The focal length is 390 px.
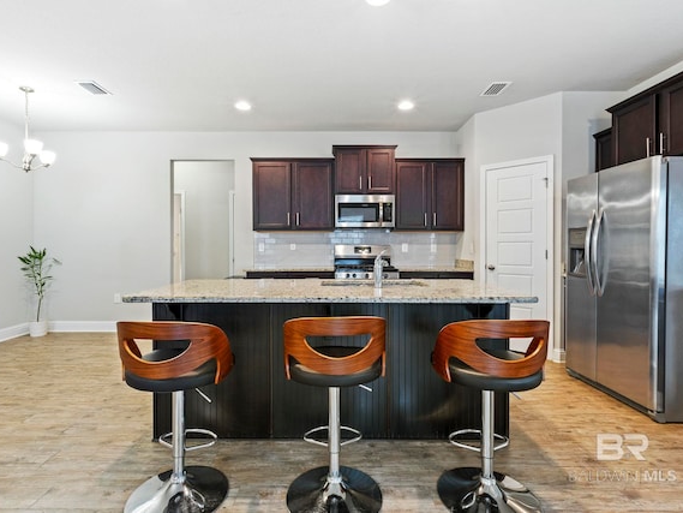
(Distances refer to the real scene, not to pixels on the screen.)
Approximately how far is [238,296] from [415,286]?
111 cm

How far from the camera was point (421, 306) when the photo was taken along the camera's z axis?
2.30 m

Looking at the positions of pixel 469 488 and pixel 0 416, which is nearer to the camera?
pixel 469 488

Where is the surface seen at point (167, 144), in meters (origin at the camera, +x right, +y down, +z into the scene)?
(-2.36, -1.51, 5.25)

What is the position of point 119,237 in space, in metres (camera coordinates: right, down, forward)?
(-3.01, -0.26, 5.23)

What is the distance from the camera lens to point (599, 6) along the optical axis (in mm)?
2520

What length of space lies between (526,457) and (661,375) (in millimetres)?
1239

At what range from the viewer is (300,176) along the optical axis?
16.1 feet

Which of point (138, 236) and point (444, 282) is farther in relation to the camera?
point (138, 236)

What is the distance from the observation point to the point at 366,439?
2346 millimetres

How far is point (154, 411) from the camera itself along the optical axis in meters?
2.29

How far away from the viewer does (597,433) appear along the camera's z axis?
2.50 metres

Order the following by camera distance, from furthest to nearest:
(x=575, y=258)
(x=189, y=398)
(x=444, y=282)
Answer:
(x=575, y=258) → (x=444, y=282) → (x=189, y=398)

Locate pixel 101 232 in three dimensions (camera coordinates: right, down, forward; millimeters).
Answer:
(-3258, -326, 5225)

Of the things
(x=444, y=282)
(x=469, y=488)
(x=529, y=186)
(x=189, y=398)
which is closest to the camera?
(x=469, y=488)

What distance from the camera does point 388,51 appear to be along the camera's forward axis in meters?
3.04

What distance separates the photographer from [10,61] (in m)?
3.16

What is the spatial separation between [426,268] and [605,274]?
2192 millimetres

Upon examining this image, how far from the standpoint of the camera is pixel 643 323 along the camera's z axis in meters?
2.72

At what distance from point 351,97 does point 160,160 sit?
9.37 ft

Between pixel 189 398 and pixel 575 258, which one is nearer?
pixel 189 398

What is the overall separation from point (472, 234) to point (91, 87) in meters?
4.37

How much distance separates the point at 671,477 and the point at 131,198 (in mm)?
5865
